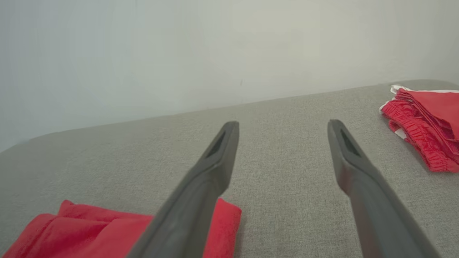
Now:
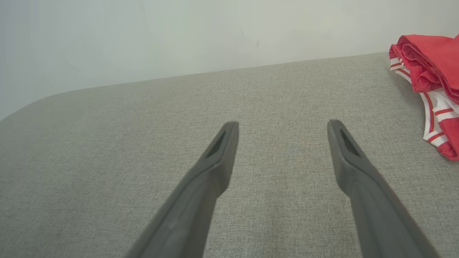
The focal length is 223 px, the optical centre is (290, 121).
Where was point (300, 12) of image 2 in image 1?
[292, 41]
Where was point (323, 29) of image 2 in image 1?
[314, 57]
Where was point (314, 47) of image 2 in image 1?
[307, 73]
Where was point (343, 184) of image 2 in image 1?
on the gripper
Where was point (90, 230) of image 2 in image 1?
out of view
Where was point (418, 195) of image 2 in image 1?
hidden
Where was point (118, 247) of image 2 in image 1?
out of view
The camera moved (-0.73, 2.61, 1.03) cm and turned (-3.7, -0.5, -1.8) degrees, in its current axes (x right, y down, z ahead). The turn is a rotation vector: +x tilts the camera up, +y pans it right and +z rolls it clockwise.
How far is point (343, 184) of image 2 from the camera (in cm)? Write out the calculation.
In image 1: it moves with the camera, so can't triangulate
Depth ≈ 8.6 cm
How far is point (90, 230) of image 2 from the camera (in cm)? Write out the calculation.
In image 1: out of view, so can't triangulate
Depth ≈ 19.4 cm
